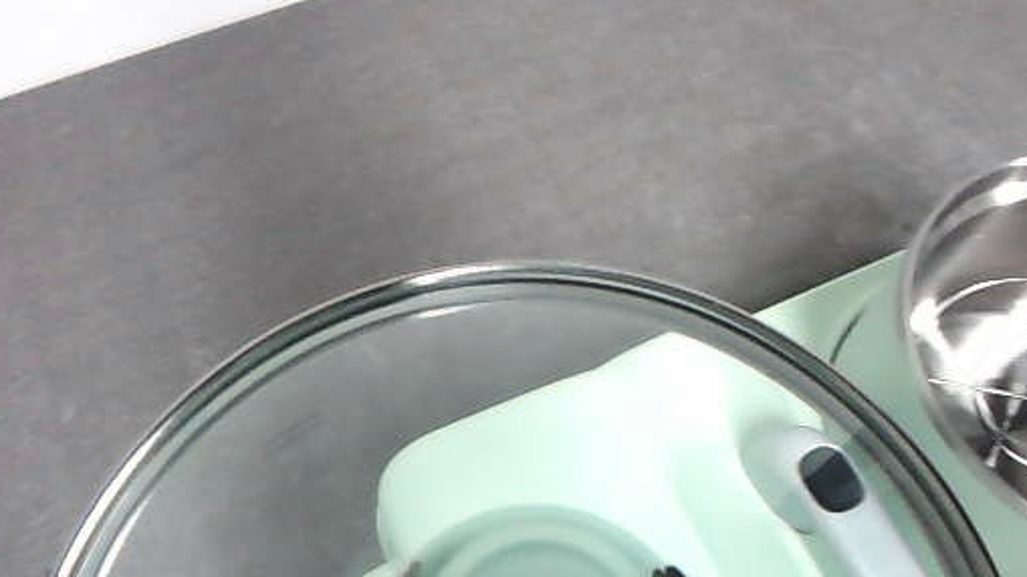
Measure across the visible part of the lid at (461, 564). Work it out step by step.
Real size ~ 15.5 cm
Opposite edges: (61, 564), (989, 564)
Size in the image = 989 - 61 = 928 px
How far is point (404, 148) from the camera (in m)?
0.508
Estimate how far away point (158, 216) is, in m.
0.484
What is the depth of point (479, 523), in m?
0.113
